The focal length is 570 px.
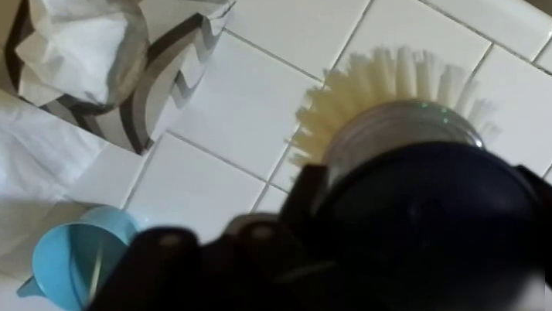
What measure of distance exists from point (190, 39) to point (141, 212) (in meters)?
0.25

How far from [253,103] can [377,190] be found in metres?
0.39

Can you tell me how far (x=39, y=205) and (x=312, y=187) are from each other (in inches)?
19.18

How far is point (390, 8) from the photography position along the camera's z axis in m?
0.48

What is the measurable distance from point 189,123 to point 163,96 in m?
0.15

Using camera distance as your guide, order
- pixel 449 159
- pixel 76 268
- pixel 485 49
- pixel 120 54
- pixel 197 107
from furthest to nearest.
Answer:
1. pixel 76 268
2. pixel 197 107
3. pixel 485 49
4. pixel 120 54
5. pixel 449 159

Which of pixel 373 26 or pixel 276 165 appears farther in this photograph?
pixel 276 165

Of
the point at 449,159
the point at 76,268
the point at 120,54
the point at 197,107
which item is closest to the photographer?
the point at 449,159

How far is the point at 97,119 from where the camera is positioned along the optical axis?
397mm

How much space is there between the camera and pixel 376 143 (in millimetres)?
152

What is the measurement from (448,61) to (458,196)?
38.2 cm

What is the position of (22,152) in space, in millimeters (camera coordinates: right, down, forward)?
(-238, -4, 549)

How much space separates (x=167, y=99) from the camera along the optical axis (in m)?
0.39

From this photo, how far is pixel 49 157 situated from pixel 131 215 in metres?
0.09

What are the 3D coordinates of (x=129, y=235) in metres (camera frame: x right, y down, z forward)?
(-0.132, 0.072, 0.527)

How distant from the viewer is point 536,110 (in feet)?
1.63

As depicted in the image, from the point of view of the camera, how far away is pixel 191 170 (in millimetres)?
552

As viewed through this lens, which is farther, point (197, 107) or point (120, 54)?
point (197, 107)

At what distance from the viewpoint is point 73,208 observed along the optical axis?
57.6cm

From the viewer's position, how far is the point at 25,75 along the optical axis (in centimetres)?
36.3

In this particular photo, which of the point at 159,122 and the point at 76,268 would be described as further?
the point at 76,268

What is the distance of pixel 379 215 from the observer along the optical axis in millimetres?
137

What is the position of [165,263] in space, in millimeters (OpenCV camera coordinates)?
(-21, 21, 111)
